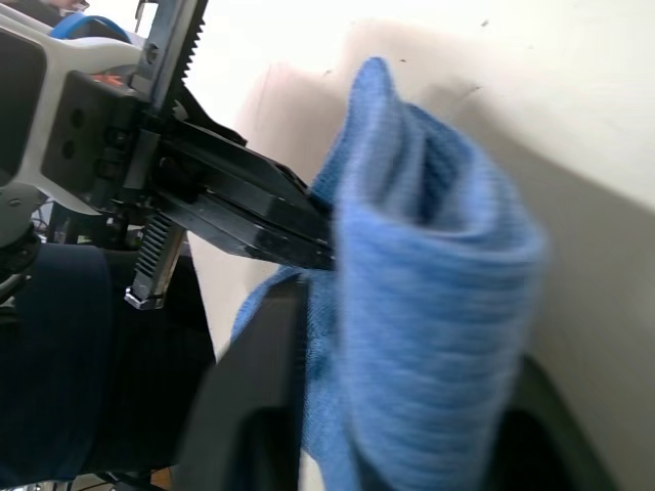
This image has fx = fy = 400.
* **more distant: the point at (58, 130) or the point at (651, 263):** the point at (58, 130)
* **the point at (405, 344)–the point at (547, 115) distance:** 6.9 cm
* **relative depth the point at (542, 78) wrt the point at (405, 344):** 3.5 cm
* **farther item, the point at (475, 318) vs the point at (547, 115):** the point at (547, 115)
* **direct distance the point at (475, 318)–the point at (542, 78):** 6.8 cm
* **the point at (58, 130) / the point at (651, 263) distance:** 15.0 cm
